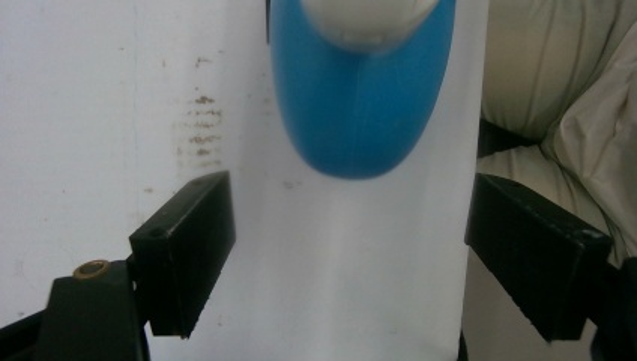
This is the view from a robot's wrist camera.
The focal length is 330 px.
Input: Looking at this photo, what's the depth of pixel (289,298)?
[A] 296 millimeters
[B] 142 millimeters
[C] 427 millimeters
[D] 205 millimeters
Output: [A] 296 millimeters
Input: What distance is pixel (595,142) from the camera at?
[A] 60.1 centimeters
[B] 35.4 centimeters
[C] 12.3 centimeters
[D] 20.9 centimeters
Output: [B] 35.4 centimeters
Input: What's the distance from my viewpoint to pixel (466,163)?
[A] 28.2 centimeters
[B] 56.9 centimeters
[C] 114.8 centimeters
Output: [A] 28.2 centimeters
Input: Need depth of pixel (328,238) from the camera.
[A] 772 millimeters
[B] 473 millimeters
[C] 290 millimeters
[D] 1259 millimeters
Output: [C] 290 millimeters
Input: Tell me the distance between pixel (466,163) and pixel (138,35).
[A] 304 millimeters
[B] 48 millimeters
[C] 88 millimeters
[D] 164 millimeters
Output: [A] 304 millimeters
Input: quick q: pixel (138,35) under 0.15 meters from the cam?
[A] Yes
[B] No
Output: [B] No
